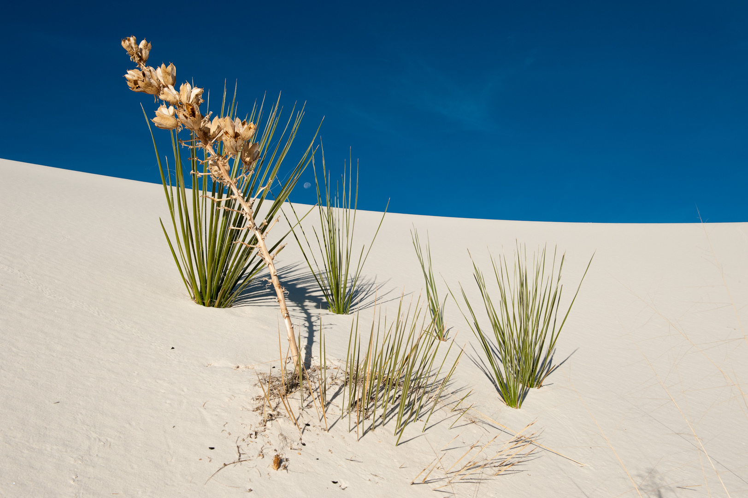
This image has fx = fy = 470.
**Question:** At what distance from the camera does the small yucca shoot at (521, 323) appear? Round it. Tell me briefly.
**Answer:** The small yucca shoot at (521, 323) sits about 1.50 m away.

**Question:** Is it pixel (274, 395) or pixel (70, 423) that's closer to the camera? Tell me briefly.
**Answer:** Pixel (70, 423), it seems.

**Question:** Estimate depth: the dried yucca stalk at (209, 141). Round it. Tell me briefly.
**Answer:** Its depth is about 1.06 m.

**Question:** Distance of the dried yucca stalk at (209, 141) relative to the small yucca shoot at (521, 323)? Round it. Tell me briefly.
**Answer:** Approximately 1.07 m.

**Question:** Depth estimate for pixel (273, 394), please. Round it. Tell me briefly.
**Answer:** About 1.09 m from the camera.

